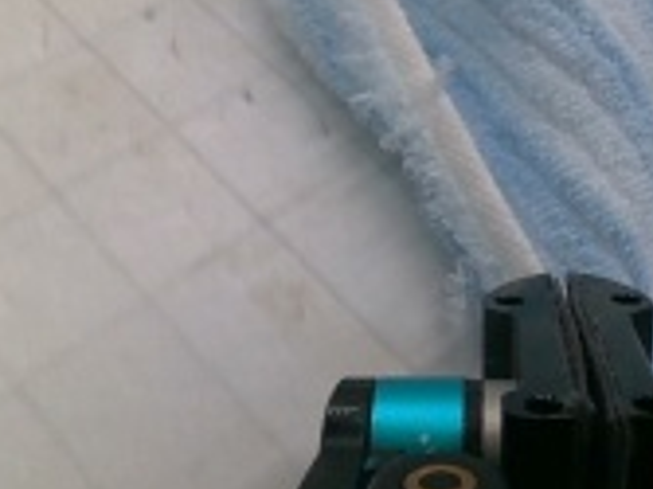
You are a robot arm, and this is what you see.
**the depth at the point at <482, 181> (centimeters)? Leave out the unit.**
11

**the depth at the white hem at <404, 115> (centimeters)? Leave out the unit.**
13

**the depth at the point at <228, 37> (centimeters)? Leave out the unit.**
15

